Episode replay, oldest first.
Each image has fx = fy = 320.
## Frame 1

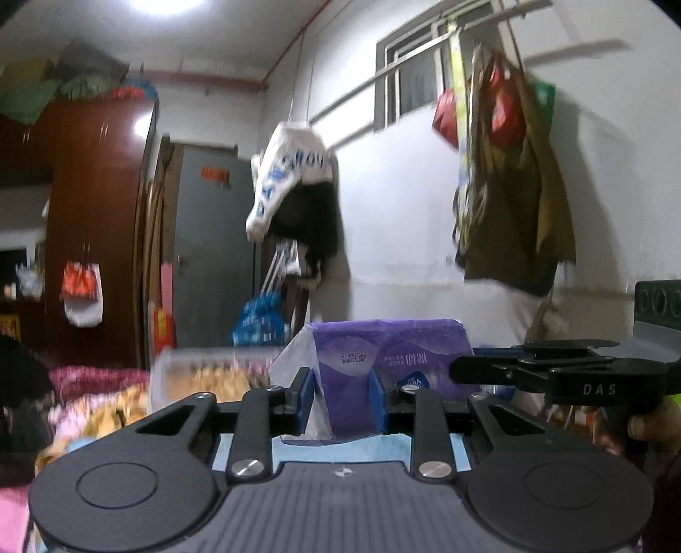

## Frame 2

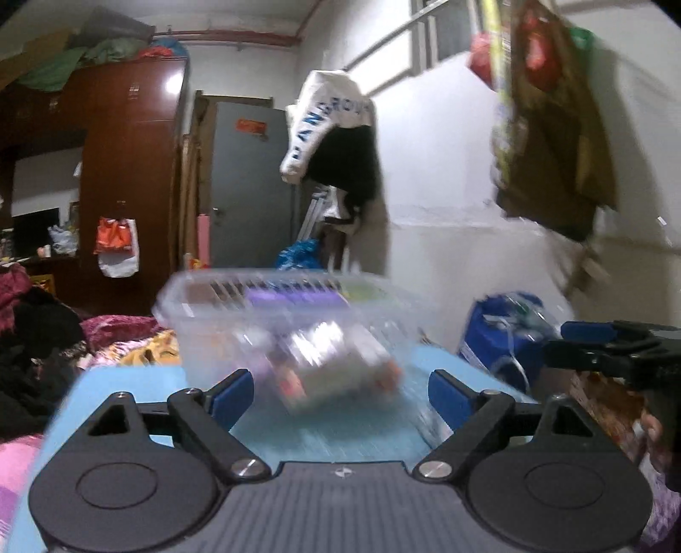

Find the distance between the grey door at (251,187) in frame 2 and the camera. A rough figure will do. About 255cm.
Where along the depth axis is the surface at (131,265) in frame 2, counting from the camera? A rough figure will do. Looks like 195cm.
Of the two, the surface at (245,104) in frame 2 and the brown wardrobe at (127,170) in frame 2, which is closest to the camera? It looks like the brown wardrobe at (127,170) in frame 2 is nearer.
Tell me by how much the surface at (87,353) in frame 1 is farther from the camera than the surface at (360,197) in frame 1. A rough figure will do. Just about 39cm.
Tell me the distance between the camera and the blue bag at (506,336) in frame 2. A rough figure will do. 71cm from the camera.
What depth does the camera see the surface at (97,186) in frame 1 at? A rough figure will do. Close to 172cm.
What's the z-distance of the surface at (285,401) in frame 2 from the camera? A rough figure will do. 30cm.
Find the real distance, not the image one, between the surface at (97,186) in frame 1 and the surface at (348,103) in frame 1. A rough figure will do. About 187cm, straight-line.
